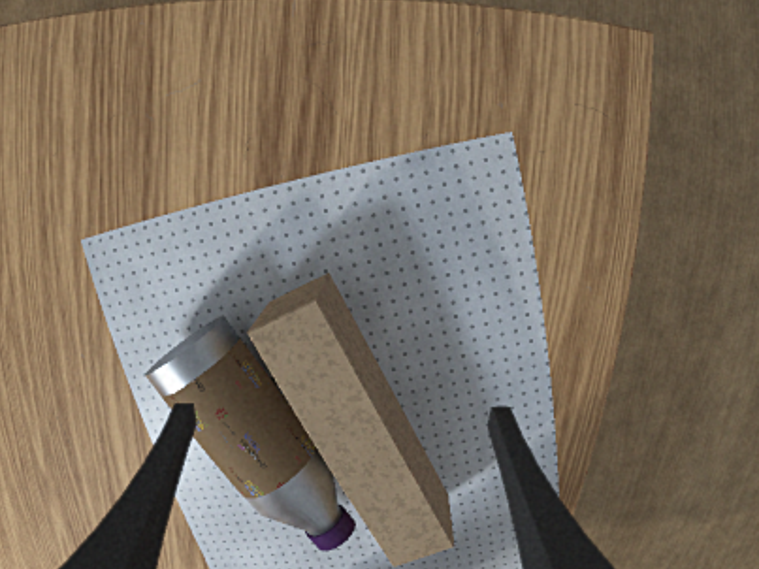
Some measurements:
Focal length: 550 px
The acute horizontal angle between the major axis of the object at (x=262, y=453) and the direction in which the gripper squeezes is 55°.
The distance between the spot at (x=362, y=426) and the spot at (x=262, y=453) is 5.7 centimetres.
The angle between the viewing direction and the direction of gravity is 15°.
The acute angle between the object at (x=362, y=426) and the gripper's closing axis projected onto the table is 62°.
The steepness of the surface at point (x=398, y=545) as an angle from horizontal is 0°.
